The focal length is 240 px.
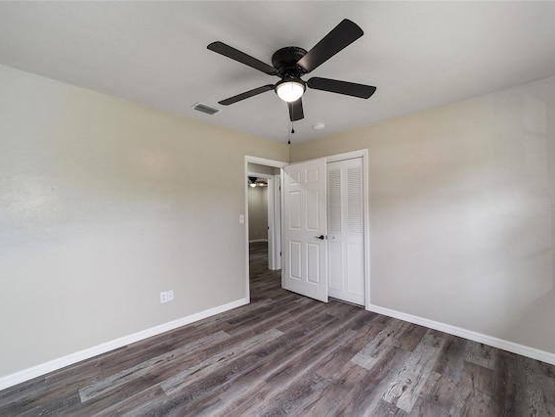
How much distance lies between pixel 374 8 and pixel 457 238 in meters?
2.40

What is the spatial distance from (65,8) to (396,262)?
374cm

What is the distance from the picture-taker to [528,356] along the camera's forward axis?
2284 mm

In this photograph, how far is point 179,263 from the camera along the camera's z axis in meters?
2.85

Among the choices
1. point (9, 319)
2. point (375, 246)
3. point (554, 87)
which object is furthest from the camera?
point (375, 246)

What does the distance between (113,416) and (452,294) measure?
327cm

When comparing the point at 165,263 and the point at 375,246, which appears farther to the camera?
the point at 375,246

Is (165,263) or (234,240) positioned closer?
(165,263)

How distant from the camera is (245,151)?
11.8ft

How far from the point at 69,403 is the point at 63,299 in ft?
2.74

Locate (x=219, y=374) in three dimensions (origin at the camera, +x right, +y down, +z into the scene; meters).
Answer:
(-0.50, 1.40, 2.01)

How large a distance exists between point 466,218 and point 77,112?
4032 mm

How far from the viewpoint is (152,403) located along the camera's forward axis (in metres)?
1.70

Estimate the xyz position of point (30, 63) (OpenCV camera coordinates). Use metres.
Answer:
(-1.94, -1.14, 1.81)

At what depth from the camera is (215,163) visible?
10.6ft

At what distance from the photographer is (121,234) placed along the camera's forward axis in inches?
95.2

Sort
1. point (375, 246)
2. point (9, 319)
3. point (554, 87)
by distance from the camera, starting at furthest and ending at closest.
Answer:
point (375, 246) → point (554, 87) → point (9, 319)

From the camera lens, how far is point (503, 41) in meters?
1.72

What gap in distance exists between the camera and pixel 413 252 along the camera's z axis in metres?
2.97

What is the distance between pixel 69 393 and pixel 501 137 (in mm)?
4413

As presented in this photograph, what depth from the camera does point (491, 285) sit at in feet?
8.14

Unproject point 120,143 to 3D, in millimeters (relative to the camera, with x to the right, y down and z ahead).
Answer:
(-1629, -673, 2426)

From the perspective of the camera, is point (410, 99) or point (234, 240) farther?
point (234, 240)
